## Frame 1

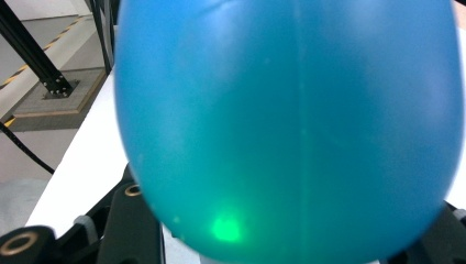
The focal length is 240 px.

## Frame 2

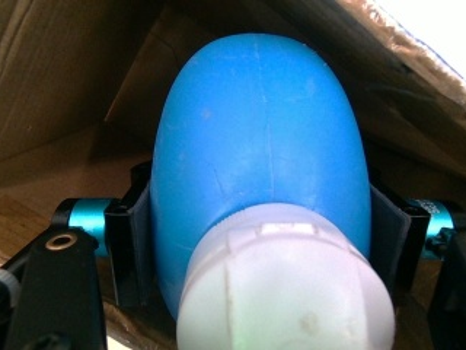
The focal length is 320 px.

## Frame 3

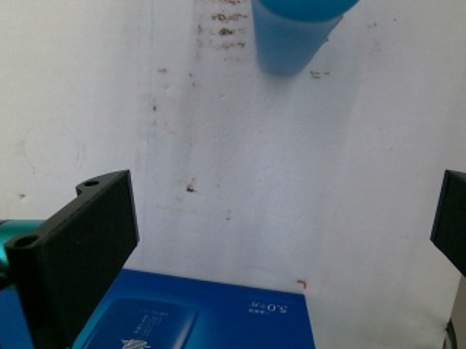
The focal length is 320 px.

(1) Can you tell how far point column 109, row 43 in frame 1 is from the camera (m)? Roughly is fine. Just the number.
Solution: 0.3
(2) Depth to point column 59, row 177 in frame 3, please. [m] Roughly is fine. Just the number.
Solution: 0.3
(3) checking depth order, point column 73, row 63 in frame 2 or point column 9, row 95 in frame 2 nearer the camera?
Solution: point column 9, row 95 in frame 2
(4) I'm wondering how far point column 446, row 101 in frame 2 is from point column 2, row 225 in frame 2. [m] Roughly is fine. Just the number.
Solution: 0.1
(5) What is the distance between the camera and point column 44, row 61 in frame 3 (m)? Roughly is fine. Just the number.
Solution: 0.3
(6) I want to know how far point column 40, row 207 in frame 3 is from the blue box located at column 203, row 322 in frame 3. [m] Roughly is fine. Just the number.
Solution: 0.2
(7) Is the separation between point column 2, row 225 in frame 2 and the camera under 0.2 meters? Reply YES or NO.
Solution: YES
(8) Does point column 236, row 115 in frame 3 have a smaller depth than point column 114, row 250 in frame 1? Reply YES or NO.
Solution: NO
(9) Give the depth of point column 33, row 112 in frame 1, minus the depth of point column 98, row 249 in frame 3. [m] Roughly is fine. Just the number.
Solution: 1.4
